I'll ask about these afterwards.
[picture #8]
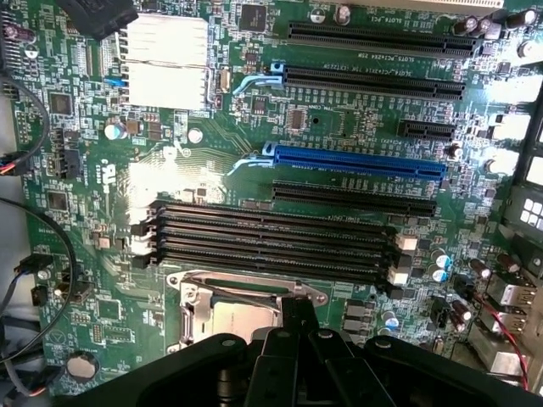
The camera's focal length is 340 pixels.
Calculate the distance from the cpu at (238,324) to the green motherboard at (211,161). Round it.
Around 10cm
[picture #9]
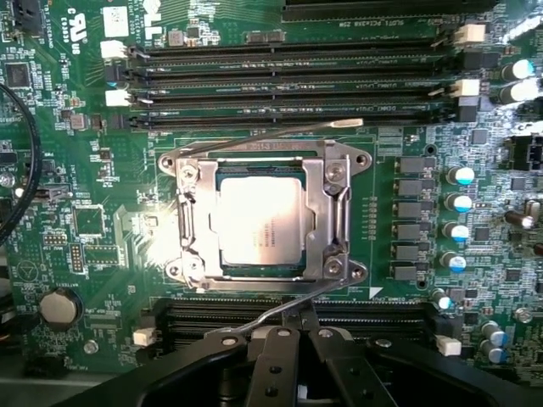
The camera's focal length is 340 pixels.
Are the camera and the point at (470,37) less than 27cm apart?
Yes
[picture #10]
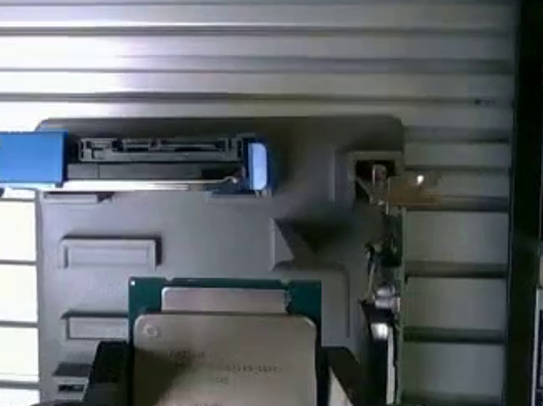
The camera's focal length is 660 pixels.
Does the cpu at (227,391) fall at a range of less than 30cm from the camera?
Yes
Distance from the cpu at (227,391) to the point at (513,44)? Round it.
Around 31cm
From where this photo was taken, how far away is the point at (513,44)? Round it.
Around 38cm
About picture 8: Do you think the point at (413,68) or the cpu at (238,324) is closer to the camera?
The point at (413,68)
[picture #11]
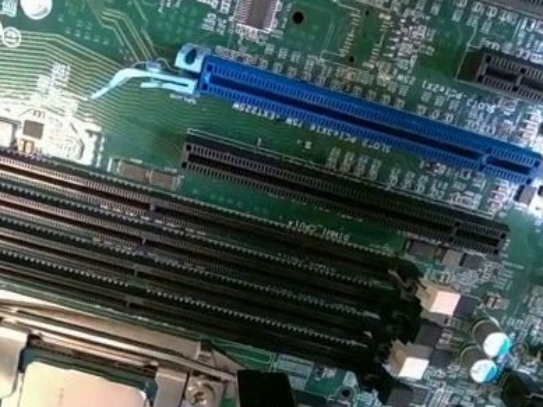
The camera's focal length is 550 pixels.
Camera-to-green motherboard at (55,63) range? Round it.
Around 14cm
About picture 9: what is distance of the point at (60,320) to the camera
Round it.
Around 18cm
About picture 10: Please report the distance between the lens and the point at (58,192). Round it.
Around 34cm
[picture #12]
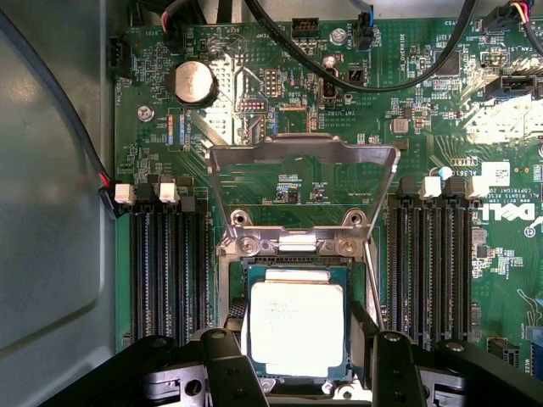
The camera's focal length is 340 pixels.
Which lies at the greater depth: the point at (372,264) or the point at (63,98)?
The point at (372,264)
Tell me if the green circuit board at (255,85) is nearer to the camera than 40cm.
Yes
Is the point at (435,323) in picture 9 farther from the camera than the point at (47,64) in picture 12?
Yes
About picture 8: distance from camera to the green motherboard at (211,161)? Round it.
Around 19cm
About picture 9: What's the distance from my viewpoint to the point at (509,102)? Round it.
Around 15cm
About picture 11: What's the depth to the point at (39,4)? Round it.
Around 14cm
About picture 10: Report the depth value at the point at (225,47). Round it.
Around 38cm
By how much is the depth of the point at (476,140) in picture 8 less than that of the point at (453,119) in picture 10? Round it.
21cm
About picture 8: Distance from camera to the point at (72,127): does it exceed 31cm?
No
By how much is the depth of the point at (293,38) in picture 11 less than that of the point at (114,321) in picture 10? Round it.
23cm
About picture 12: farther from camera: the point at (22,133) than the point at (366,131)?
No
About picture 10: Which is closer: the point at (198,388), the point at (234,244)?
The point at (198,388)
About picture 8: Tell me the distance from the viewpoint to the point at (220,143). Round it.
Around 19cm
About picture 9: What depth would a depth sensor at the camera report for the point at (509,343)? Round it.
Around 17cm
